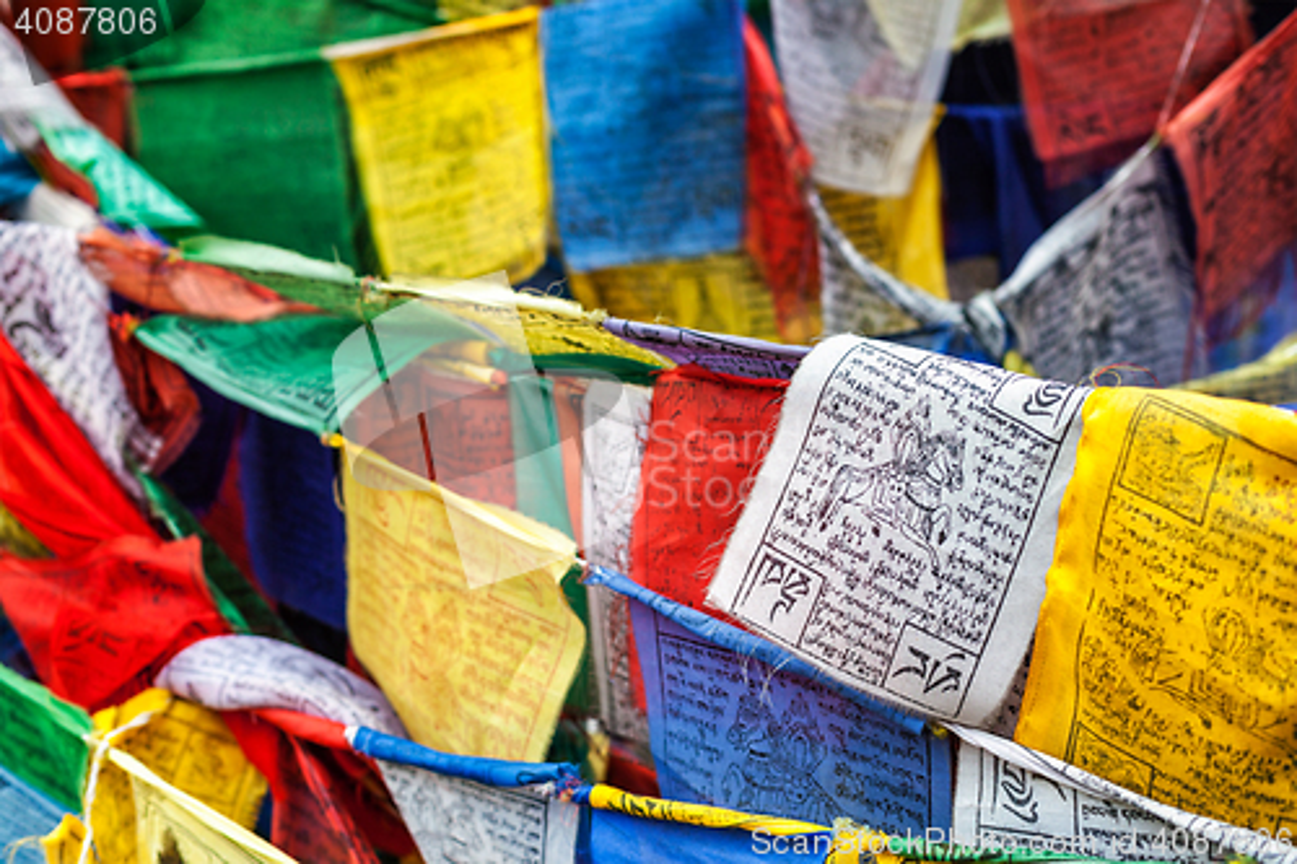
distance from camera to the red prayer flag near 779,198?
1262 mm
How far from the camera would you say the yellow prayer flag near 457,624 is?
837 mm
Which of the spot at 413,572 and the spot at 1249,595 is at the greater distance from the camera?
the spot at 413,572
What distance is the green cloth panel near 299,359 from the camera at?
918 mm
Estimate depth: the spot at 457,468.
844 mm
